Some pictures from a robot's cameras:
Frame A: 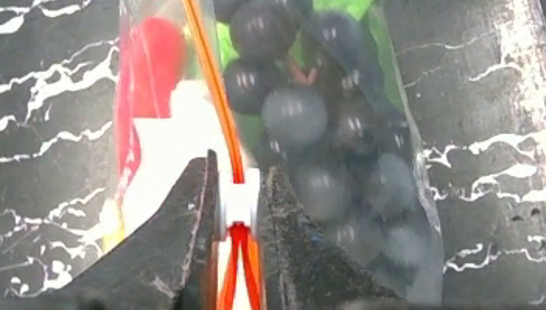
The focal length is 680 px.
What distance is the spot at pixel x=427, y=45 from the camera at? Estimated at 0.395 meters.
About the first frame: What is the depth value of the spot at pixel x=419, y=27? About 0.398 meters.
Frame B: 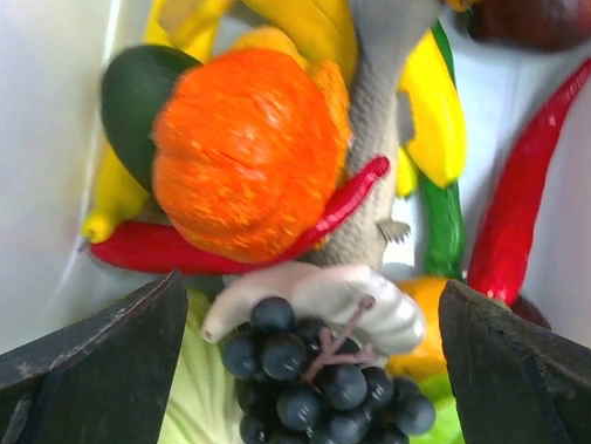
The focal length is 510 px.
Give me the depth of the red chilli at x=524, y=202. The camera is 0.288 meters from the red chilli at x=524, y=202.
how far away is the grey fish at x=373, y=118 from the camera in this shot Looks like 0.251 meters.
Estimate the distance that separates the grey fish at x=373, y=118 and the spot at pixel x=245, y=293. Around 0.106 meters.
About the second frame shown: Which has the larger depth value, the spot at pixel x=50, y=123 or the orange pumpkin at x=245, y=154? The spot at pixel x=50, y=123, by depth.
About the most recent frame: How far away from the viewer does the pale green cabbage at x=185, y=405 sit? I'd estimate 0.221 meters.
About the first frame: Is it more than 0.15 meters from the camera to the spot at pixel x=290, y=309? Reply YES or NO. NO
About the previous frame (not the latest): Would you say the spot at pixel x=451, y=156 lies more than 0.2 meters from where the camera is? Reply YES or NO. YES
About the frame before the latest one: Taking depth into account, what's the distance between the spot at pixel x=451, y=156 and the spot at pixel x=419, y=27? The distance is about 0.079 meters.
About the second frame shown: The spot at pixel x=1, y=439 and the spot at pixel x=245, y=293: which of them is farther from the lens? the spot at pixel x=245, y=293
